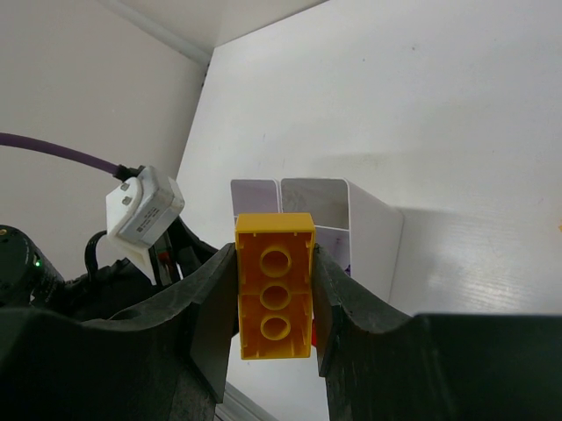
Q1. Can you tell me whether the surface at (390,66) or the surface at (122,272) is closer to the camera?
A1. The surface at (122,272)

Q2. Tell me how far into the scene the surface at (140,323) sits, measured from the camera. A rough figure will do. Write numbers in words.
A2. Six centimetres

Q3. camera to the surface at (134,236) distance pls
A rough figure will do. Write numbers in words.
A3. Twenty-two centimetres

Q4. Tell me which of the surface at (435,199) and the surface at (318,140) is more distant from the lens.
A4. The surface at (318,140)

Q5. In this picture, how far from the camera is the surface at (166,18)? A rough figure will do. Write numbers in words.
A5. Eighty-three centimetres

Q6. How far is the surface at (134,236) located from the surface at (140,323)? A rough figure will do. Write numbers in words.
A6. Seventeen centimetres

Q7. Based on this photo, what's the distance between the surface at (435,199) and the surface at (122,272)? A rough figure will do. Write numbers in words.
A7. Thirty-four centimetres

